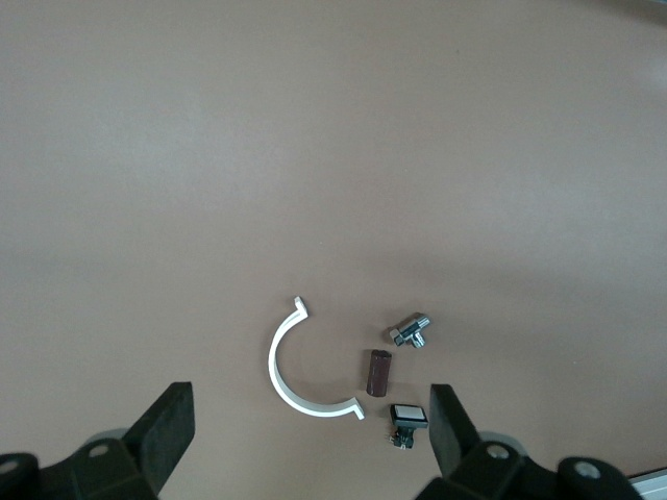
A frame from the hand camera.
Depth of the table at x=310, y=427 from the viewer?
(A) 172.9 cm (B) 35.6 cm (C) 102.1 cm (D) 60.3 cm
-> (D) 60.3 cm
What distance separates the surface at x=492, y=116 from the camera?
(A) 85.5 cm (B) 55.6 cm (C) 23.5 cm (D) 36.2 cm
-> (B) 55.6 cm
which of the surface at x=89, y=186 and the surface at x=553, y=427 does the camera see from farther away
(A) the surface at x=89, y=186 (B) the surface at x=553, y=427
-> (B) the surface at x=553, y=427
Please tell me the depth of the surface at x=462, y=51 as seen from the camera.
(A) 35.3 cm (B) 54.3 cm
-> (B) 54.3 cm
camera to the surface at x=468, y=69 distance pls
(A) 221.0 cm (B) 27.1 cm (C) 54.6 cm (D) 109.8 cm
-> (C) 54.6 cm
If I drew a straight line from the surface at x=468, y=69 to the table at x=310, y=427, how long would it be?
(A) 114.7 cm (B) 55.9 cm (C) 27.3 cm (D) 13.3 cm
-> (B) 55.9 cm
